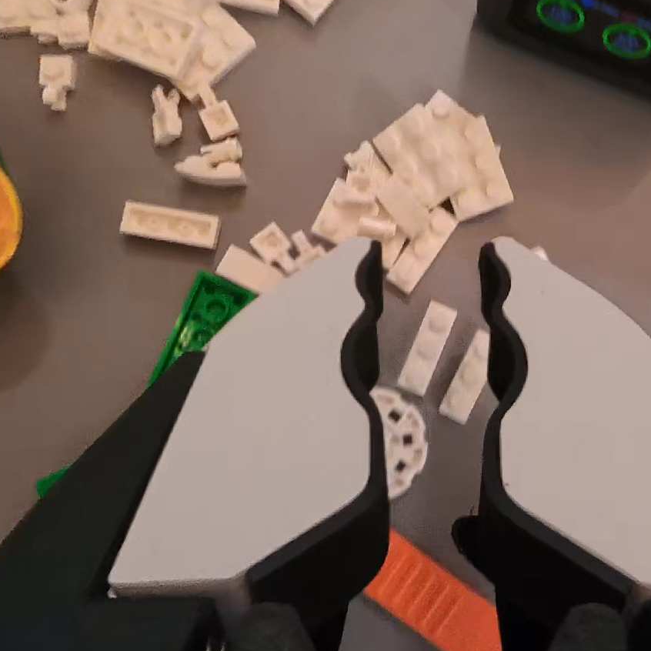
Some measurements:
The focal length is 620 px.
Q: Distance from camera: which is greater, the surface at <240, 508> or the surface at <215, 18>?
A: the surface at <215, 18>
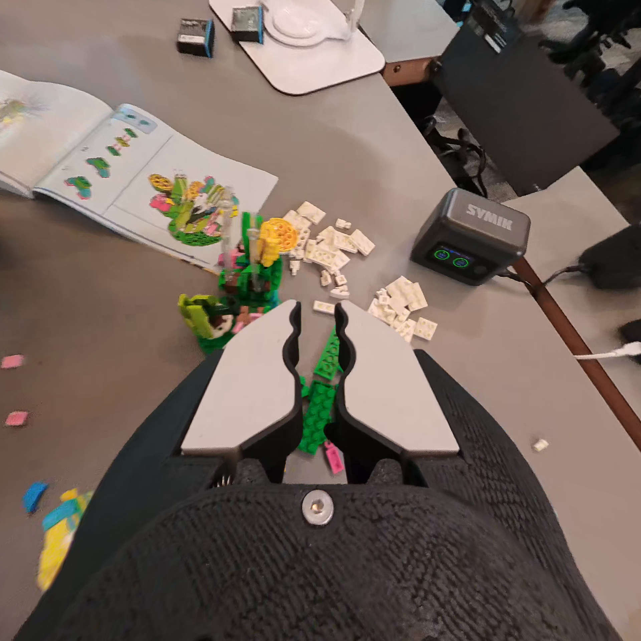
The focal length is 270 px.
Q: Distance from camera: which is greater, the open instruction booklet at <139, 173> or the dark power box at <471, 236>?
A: the open instruction booklet
